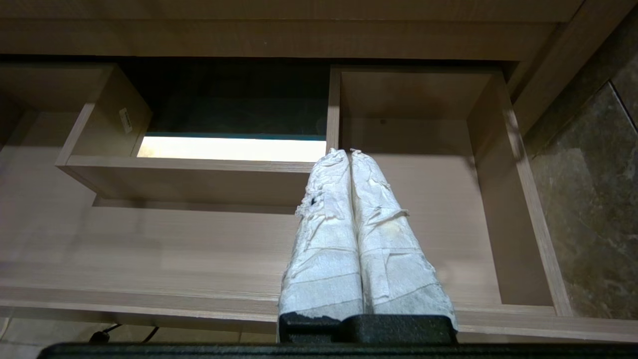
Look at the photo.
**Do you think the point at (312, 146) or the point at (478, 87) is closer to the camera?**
The point at (478, 87).

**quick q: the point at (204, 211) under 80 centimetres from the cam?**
Yes.

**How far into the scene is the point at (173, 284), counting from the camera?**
Approx. 48.4 centimetres.

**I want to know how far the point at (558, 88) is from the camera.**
Approx. 48.5 centimetres.

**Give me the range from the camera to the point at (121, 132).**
Approx. 58.0 centimetres.

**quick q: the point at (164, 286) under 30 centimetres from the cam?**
No.

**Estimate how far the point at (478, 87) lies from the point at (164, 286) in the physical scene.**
Approx. 58.9 centimetres.

